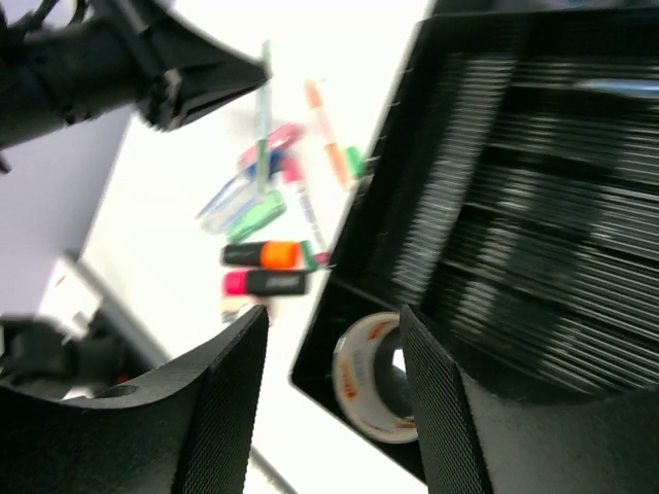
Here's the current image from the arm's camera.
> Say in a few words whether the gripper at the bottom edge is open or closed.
It is open.
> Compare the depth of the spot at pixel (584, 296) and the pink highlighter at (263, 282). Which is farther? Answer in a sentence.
The pink highlighter at (263, 282) is more distant.
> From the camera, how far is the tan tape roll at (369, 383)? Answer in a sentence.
The tan tape roll at (369, 383) sits about 314 millimetres away.
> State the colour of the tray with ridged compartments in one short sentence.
The tray is black.
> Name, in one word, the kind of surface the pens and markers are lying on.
Table
